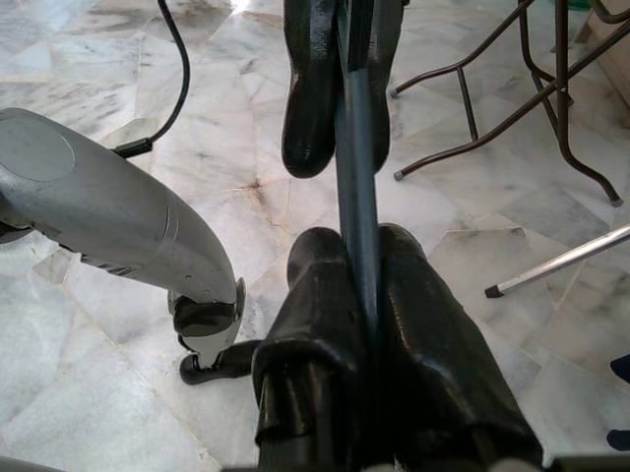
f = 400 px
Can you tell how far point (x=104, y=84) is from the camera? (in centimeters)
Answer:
roughly 139.7cm
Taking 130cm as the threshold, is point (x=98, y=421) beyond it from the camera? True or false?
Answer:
false
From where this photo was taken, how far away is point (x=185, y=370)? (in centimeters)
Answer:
roughly 78.3cm
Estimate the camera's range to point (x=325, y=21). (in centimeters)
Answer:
roughly 9.6cm
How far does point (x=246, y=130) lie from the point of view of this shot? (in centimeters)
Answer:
roughly 126.1cm
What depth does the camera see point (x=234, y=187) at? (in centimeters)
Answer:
roughly 111.7cm
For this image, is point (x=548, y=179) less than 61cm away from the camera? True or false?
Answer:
false
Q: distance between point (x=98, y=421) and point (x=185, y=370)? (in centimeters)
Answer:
roughly 18.6cm
